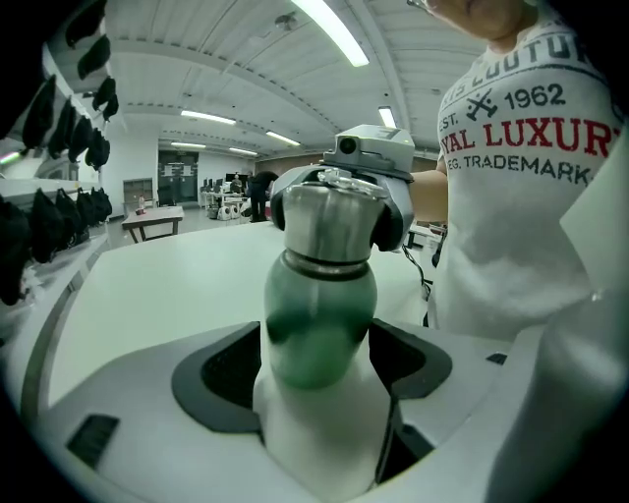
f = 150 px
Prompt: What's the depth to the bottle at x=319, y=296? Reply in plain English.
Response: The bottle at x=319, y=296 is at a depth of 74 millimeters.

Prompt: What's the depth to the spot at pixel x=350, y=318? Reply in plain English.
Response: The spot at pixel x=350, y=318 is at a depth of 78 millimeters.

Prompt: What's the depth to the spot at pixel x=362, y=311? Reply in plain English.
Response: The spot at pixel x=362, y=311 is at a depth of 82 millimeters.

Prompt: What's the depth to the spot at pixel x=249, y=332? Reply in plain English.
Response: The spot at pixel x=249, y=332 is at a depth of 83 millimeters.

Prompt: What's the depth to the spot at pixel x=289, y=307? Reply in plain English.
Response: The spot at pixel x=289, y=307 is at a depth of 78 millimeters.

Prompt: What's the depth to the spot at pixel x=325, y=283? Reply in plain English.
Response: The spot at pixel x=325, y=283 is at a depth of 75 millimeters.

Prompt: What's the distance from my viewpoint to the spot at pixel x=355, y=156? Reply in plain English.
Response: From where the picture was taken, the spot at pixel x=355, y=156 is about 137 millimeters away.

